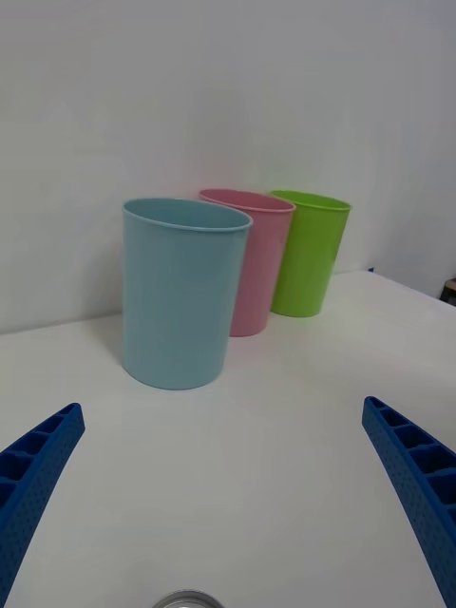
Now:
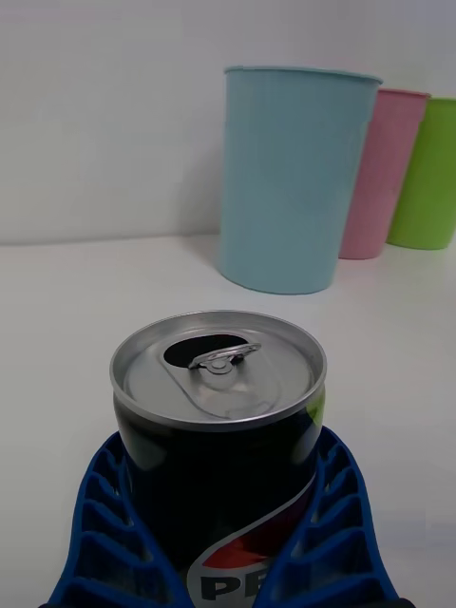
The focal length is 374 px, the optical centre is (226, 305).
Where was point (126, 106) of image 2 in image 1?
[25, 212]
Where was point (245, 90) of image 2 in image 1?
[138, 235]
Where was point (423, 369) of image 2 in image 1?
[289, 462]
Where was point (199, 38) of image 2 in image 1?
[96, 151]
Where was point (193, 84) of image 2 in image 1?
[91, 189]
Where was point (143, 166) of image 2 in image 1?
[45, 262]
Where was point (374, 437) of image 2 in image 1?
[248, 543]
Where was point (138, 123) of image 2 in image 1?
[37, 226]
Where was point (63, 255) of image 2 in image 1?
out of view
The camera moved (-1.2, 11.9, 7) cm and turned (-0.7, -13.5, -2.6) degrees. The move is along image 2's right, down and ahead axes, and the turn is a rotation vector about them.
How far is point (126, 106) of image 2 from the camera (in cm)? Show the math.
Same point in image 1: (25, 212)
Lens distortion: small
Corrected for the turn = (25, 212) rotated by (0.7, 13.5, 2.6) degrees = (131, 209)
Disparity in y = 209 - 106 = 103 px
Pixels from centre = 209 - 305 = -96 px
Depth = (focal length · move down - pixels from centre · move ahead) / disparity = (374 · 11.9 - (-96) · 7) / 103 = (4450.6 - (-672)) / 103 = 5122.6 / 103 = 49.7 cm
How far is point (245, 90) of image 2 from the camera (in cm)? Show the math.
Same point in image 1: (138, 235)
Lens distortion: small
Corrected for the turn = (138, 235) rotated by (0.7, 13.5, 2.6) degrees = (231, 230)
Disparity in y = 230 - 90 = 140 px
Pixels from centre = 230 - 305 = -75 px
Depth = (focal length · move down - pixels from centre · move ahead) / disparity = (374 · 11.9 - (-75) · 7) / 140 = (4450.6 - (-525)) / 140 = 4975.6 / 140 = 35.5 cm
